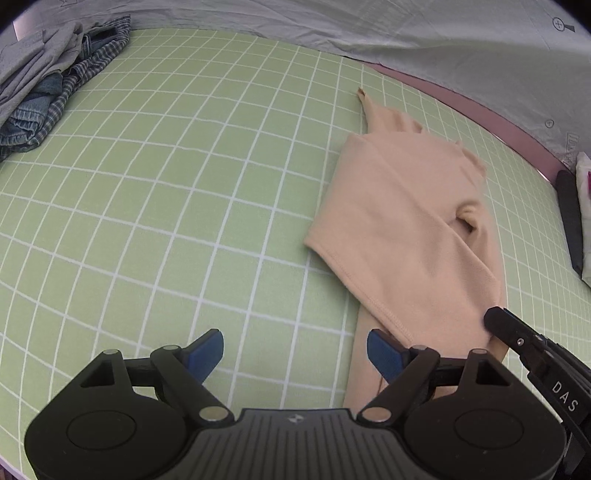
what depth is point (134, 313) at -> About 7.0 inches
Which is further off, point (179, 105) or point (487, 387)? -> Point (179, 105)
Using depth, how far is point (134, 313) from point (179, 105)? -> About 9.3 inches
